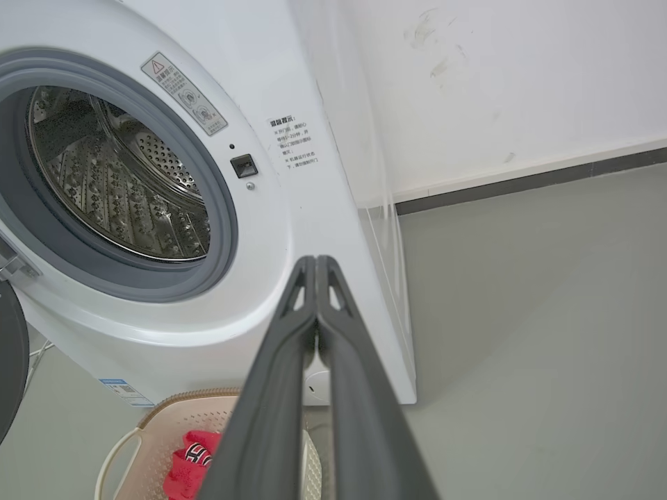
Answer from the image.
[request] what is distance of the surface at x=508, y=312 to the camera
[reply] 684mm
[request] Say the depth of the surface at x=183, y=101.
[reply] 306mm
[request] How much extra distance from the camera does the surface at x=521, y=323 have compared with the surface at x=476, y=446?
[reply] 133mm
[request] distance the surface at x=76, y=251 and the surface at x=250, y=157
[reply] 361mm
